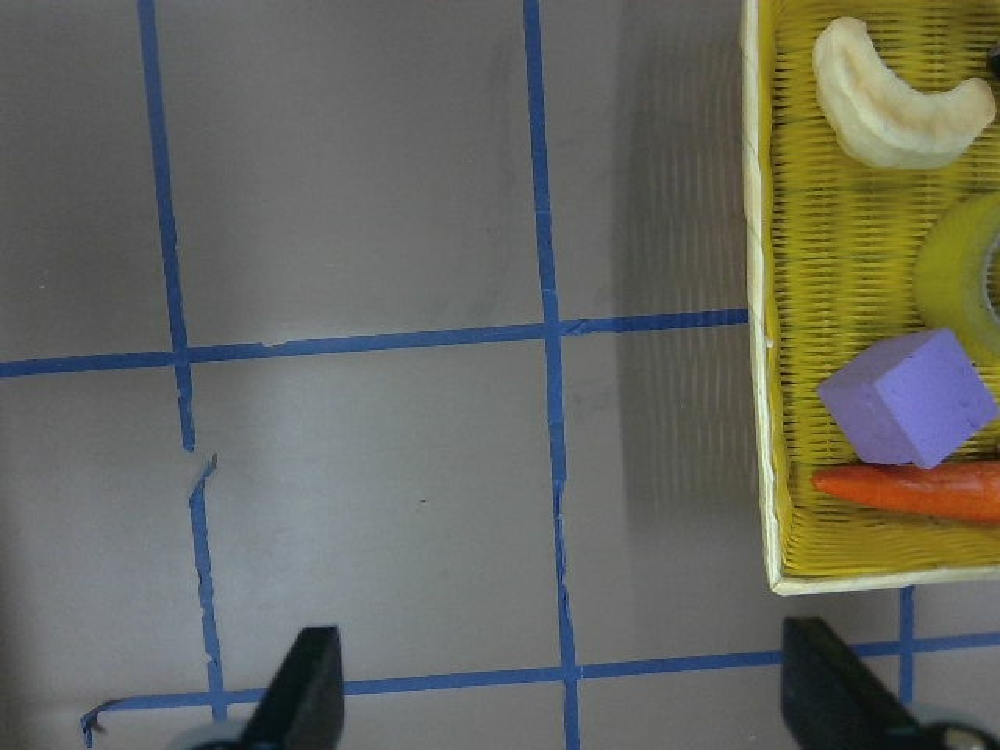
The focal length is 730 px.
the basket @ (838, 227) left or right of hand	Right
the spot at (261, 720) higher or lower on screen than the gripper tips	Lower
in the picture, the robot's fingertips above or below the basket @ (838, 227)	Below
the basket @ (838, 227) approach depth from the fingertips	0.323m
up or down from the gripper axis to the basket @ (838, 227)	Up
